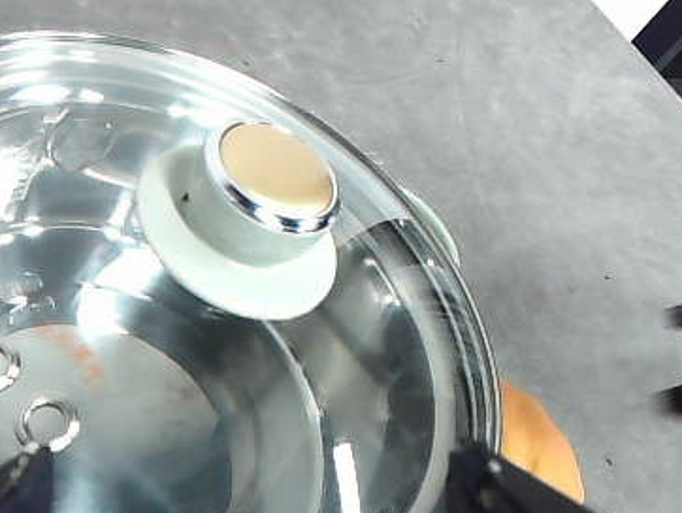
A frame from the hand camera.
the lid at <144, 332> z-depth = 0.409 meters.
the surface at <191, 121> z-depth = 0.360 meters.
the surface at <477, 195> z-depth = 0.691 meters.
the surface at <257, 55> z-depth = 0.658 meters.
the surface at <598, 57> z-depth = 0.990 meters.
